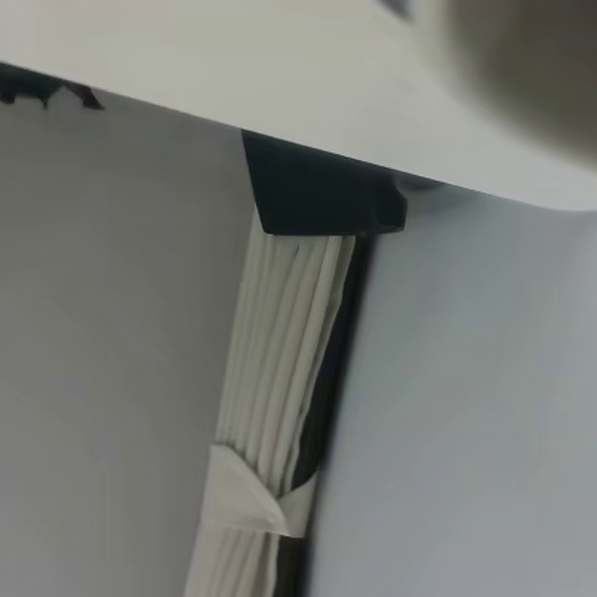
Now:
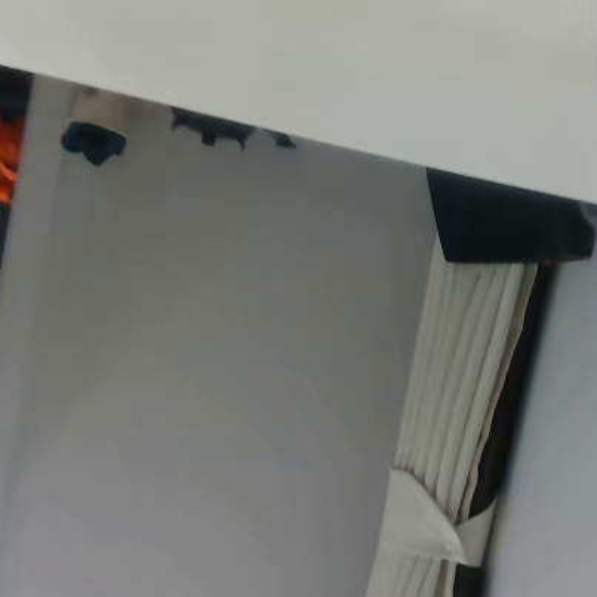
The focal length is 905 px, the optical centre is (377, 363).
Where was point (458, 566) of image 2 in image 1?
[281, 539]
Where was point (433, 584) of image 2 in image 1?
[256, 557]
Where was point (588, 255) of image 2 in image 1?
[402, 227]
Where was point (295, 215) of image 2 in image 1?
[105, 183]
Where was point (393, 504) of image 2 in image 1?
[214, 480]
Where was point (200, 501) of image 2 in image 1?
[5, 486]
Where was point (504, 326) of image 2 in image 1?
[323, 299]
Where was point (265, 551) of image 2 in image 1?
[79, 536]
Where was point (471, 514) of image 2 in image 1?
[294, 486]
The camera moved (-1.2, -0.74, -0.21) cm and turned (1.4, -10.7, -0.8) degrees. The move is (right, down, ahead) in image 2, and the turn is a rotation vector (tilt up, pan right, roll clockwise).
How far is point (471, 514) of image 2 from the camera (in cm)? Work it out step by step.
Match in image 1: (294, 486)
Lens distortion: small
With the camera's turn undone = (294, 486) rotated by (-1.4, 10.7, 0.8) degrees = (462, 509)
Parallax in x = 462 - 471 = -9 px, too small to triangulate
Estimated depth ≈ 116.7 cm
